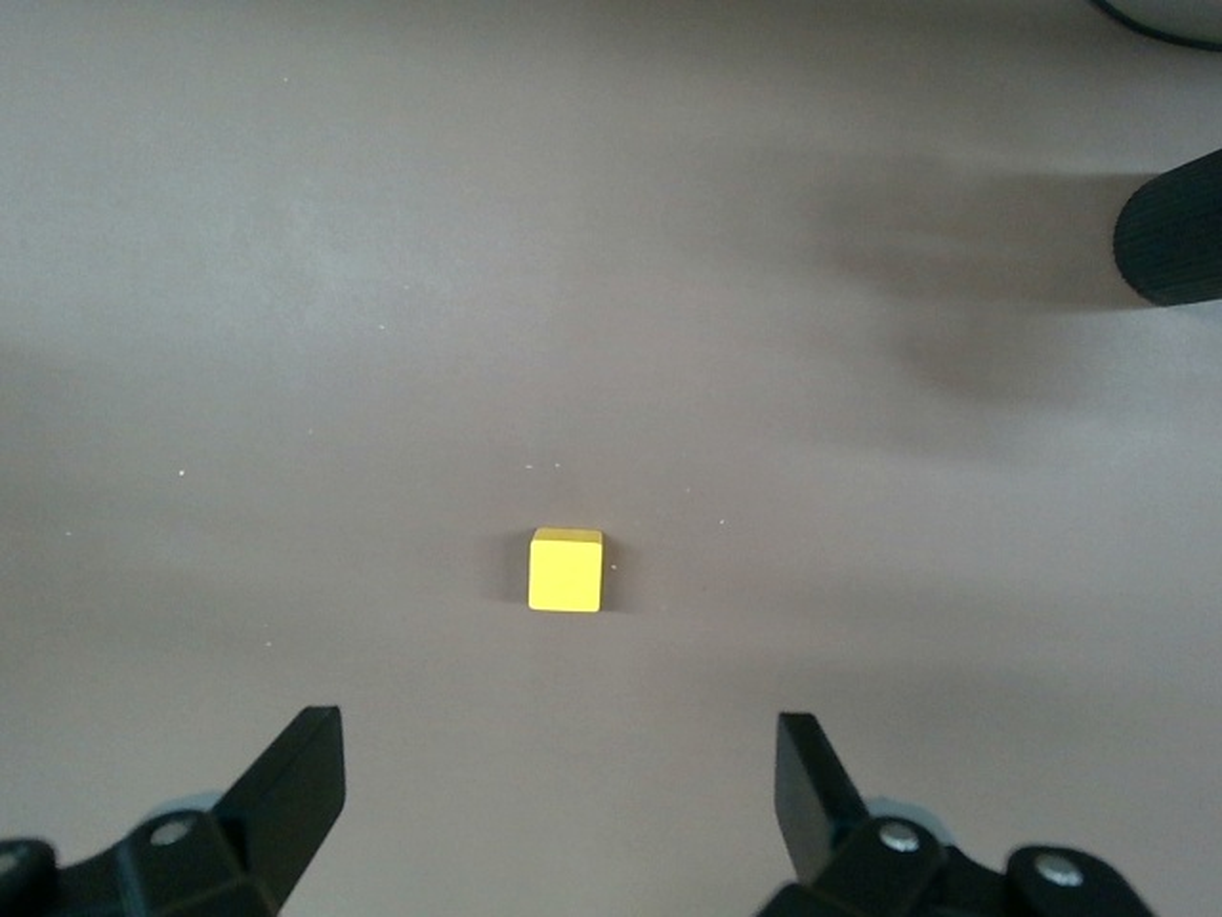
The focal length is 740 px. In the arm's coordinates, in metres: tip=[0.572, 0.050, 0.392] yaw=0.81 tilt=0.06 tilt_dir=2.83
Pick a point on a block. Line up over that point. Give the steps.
Block: at (564, 572)
Spot straight below the gripper: (610, 506)
Error right in the image ≈ -0.031 m
Error up in the image ≈ -0.038 m
Image right, in the arm's axes = (cos(yaw), sin(yaw)) = (cos(0.81), sin(0.81)) = (0.689, 0.724)
Image up, in the arm's axes = (-sin(yaw), cos(yaw)) = (-0.724, 0.689)
Move = error right * image right + error up * image up = -0.031 * (0.689, 0.724) + (-0.038) * (-0.724, 0.689) = (0.006, -0.049) m
Goal = tip + move = (0.572, 0.050) + (0.006, -0.049) = (0.578, 0.001) m
Distance to move = sqrt(0.006^2 + (-0.049)^2) = 0.049 m
Lined up before the move (within 0.02 m)? 0.049 >= 0.02, so no
